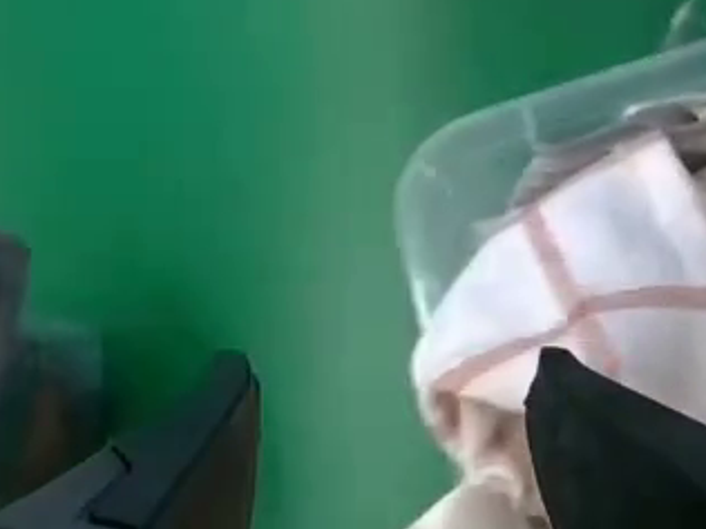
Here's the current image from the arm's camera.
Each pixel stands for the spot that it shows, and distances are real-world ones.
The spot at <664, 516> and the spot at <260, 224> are 364 mm apart.
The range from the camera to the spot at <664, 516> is 71 mm.
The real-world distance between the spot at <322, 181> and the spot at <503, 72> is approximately 116 mm.
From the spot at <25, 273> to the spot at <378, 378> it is 185 mm.
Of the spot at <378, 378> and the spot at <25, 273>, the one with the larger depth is the spot at <378, 378>.
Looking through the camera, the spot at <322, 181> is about 415 mm away.
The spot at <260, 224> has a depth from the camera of 421 mm.
